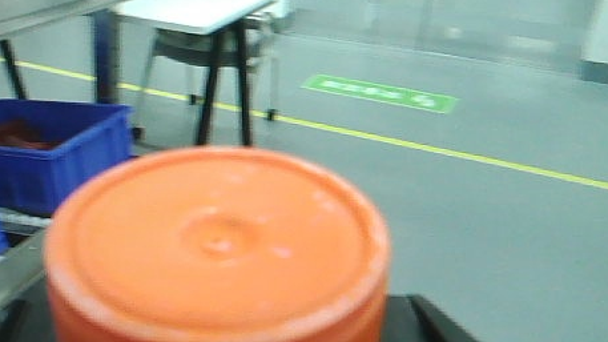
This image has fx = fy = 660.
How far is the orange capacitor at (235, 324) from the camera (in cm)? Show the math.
True size: about 4.0 cm
Edges: (55, 324), (381, 324)
Size in the image = 381 - 55 = 326 px
Distance = focal length * true size / size in the image = 660 * 4.0 / 326 = 8.1 cm
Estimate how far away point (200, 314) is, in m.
0.07
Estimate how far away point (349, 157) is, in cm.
347.3
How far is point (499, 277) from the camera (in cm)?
249.8
